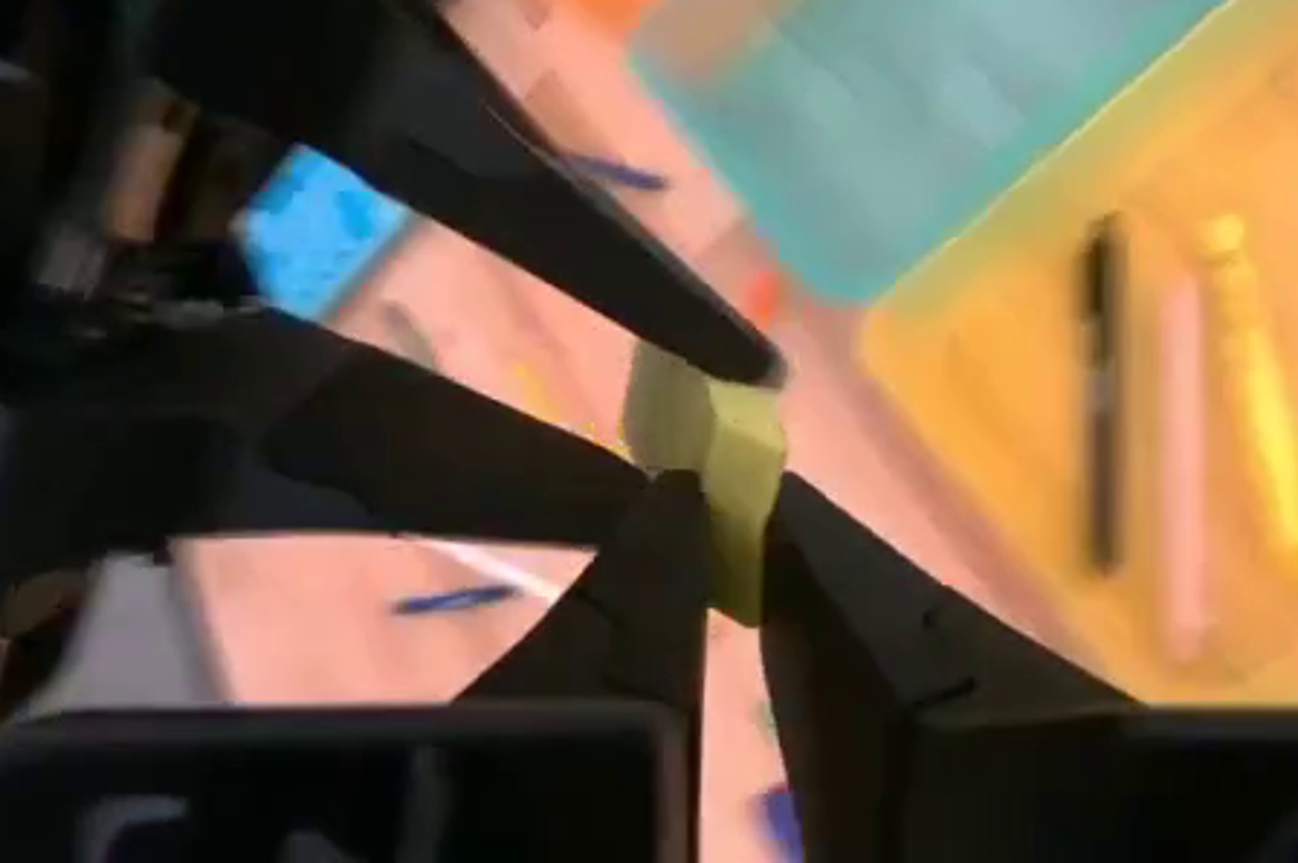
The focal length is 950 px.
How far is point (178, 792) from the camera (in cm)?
3.4
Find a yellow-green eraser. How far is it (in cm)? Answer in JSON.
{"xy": [705, 427], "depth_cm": 10.5}
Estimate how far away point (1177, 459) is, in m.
0.357
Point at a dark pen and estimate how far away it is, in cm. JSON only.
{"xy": [1105, 256], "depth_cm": 38.4}
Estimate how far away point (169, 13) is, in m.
0.094
